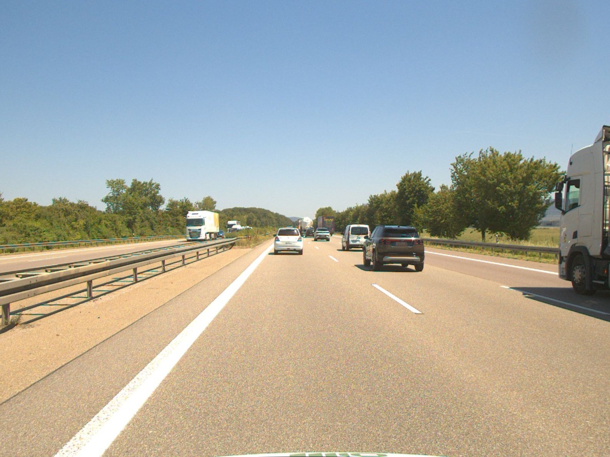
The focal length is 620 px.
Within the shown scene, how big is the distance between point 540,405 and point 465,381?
39.0 inches

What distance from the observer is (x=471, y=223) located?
2448 inches

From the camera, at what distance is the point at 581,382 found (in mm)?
6311

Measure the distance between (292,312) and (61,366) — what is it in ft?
16.6

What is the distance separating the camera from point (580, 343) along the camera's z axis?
850cm

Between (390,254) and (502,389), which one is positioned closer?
(502,389)

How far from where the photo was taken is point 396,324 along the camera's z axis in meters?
10.0

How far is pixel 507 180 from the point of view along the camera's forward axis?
52.8 m

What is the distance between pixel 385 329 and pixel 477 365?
8.30 feet

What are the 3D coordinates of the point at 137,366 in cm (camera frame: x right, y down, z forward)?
(-187, 148, 690)

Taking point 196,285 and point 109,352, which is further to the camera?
point 196,285

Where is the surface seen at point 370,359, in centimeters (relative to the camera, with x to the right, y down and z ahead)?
(77, 148, 729)

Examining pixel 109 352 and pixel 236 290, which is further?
pixel 236 290

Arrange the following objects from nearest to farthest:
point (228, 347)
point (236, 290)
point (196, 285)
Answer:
point (228, 347) → point (236, 290) → point (196, 285)

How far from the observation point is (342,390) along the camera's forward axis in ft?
19.6

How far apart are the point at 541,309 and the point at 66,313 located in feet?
29.3

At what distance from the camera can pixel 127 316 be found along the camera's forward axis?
10608 millimetres

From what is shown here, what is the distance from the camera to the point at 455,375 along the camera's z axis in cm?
649

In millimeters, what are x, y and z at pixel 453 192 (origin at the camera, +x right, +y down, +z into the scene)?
(15626, -3604, 64605)

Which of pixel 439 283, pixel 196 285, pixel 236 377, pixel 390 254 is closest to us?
pixel 236 377

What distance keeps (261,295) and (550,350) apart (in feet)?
24.5

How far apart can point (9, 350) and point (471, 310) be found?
8129 millimetres

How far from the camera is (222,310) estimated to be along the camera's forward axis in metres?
11.5
